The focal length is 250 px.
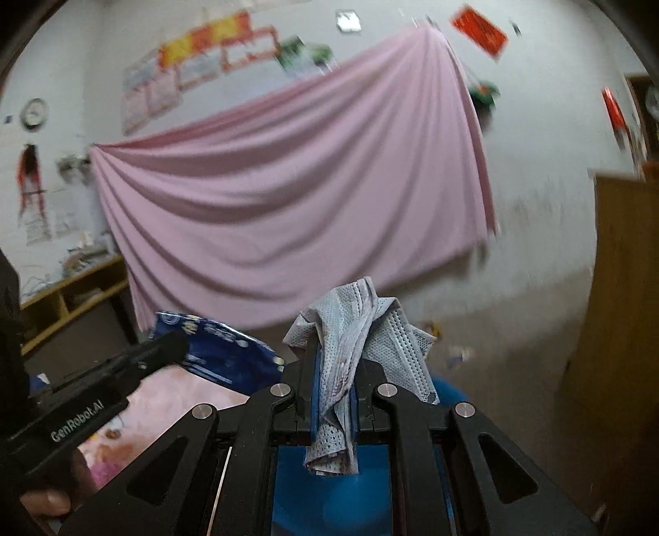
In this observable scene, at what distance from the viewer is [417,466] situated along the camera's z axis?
4.6cm

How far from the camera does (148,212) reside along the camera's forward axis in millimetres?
951

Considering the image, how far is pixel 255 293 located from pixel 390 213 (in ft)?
2.113

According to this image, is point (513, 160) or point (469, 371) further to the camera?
point (513, 160)

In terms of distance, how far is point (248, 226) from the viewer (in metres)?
1.018

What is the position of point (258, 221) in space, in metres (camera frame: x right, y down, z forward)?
(-0.285, -0.223, 1.013)

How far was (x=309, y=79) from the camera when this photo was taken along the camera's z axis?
2.742ft

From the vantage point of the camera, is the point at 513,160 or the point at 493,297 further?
the point at 493,297

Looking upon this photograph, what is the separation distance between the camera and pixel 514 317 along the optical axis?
39.37 inches

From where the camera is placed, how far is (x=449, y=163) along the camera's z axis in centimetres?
89.2

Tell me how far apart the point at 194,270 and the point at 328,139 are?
30.86 inches

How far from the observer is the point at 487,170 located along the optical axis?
0.861 meters

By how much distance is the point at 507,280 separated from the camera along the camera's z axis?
112.1cm

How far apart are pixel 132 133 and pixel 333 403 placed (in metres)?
1.549

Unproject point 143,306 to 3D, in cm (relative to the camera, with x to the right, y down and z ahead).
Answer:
(-94.1, 16.1, 104.6)

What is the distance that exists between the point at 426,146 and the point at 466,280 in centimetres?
66.3

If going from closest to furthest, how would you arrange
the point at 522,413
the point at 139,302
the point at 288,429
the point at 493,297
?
the point at 288,429 < the point at 522,413 < the point at 139,302 < the point at 493,297

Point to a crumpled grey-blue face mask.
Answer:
(358, 330)
